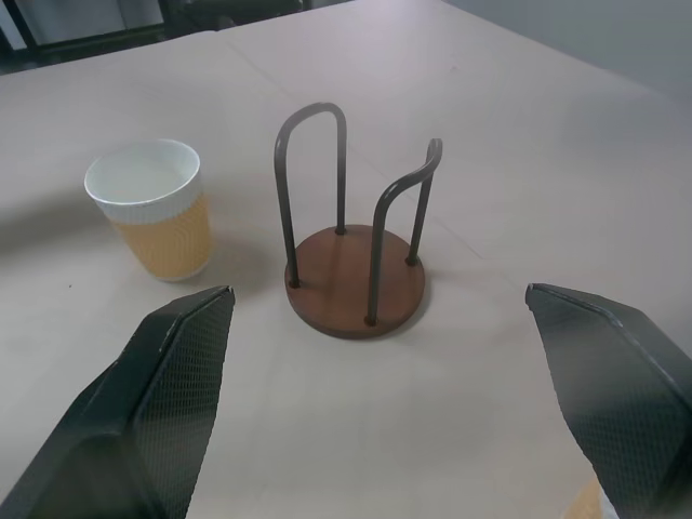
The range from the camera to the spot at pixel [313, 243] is 0.34 m.
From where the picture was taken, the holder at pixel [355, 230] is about 0.35 m away.
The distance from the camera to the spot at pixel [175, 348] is 0.07 m.
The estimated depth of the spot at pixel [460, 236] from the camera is 0.35 m.
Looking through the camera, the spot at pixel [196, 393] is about 0.08 m away.
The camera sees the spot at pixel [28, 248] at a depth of 0.36 m.
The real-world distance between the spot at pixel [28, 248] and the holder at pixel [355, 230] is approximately 0.28 m.
